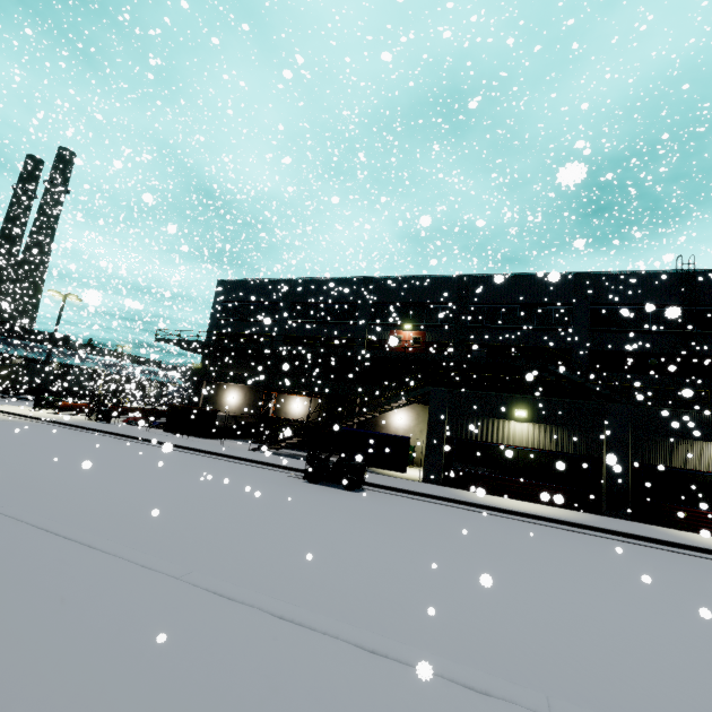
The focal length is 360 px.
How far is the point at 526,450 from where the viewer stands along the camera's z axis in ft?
57.9

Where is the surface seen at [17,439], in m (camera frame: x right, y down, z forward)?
(-16.10, 3.94, 17.26)

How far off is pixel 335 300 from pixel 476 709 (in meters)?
30.0

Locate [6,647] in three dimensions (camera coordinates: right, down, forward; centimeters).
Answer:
(-353, 294, 367)

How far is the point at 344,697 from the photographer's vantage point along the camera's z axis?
3551 mm

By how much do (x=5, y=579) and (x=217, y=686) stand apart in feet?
12.0

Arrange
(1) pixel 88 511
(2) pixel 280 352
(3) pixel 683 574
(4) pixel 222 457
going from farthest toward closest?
(2) pixel 280 352, (4) pixel 222 457, (3) pixel 683 574, (1) pixel 88 511

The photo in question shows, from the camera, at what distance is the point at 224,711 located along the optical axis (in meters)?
3.23

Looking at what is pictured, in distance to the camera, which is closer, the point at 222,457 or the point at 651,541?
the point at 651,541

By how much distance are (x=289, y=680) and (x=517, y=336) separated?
26226mm

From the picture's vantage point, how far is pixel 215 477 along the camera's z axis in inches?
567

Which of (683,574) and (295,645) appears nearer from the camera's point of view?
(295,645)

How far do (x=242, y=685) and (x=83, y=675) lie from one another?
4.89ft

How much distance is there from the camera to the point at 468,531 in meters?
11.3

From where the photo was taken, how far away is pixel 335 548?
8.34 metres

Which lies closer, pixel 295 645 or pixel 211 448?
pixel 295 645

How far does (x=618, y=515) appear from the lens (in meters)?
15.6

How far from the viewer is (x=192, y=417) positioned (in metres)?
22.0

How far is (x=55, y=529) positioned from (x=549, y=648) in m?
8.56

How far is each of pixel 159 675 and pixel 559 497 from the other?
5.51 m

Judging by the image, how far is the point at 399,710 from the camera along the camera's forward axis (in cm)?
351

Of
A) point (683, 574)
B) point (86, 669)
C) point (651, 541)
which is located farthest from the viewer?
point (651, 541)

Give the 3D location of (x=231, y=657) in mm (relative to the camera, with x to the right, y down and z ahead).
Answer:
(-1350, 3256, 3919)
